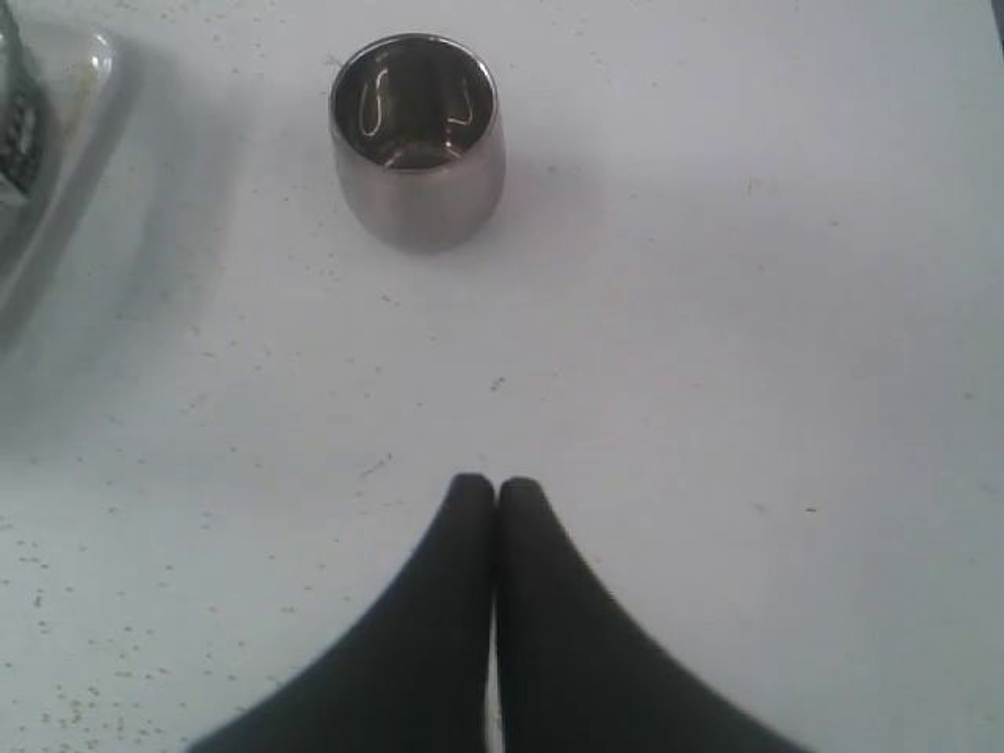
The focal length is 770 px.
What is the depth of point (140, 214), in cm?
37.8
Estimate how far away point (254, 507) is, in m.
0.322
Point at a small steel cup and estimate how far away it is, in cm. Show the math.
Position in the image: (413, 109)
Endpoints: (402, 34), (433, 248)
Apparent size = sqrt((433 - 402)**2 + (248 - 34)**2) = 216 px
Physical size ~ 8.8 cm
Distance from the camera = focal length * physical size / apparent size = 770 * 8.8 / 216 = 31.4 cm
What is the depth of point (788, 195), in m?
0.379
